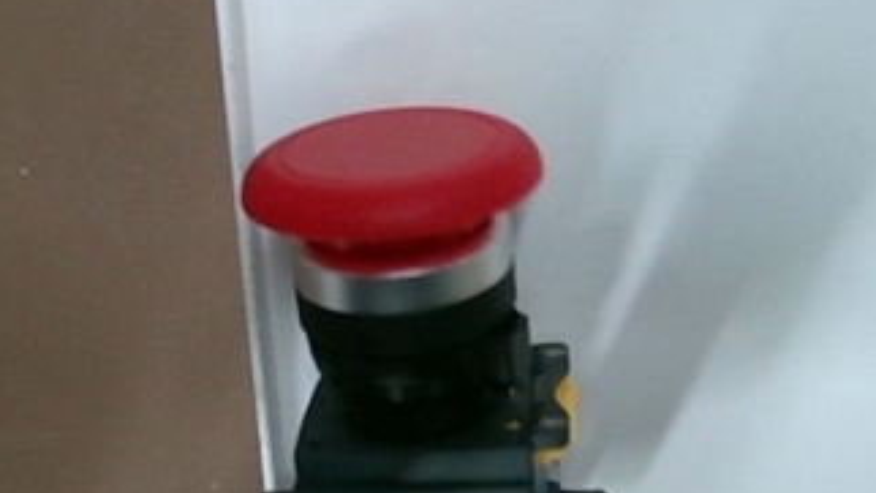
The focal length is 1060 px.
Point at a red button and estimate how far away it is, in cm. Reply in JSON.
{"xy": [382, 186], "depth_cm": 13.9}
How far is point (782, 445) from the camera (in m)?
0.25
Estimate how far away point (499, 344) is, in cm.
15.1
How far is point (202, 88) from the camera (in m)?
0.28
